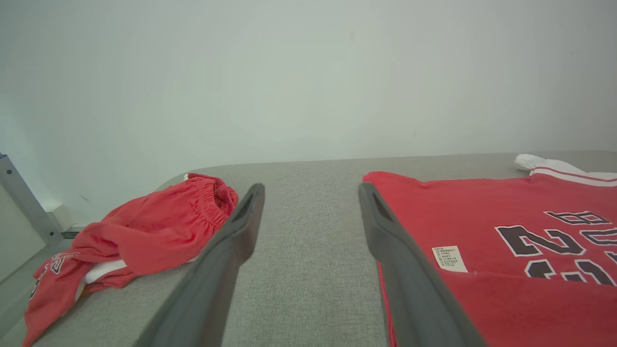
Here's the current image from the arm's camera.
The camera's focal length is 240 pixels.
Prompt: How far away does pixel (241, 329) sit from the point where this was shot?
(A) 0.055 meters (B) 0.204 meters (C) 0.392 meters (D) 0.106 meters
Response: (B)

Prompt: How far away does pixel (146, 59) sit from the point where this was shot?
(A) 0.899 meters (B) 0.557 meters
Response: (B)

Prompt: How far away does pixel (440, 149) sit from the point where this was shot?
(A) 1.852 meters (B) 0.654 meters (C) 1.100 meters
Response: (B)

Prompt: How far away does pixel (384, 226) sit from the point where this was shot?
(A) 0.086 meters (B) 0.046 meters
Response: (A)

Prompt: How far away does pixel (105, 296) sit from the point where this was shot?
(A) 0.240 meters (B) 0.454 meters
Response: (A)

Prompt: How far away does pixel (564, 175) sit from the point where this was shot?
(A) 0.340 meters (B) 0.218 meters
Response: (A)

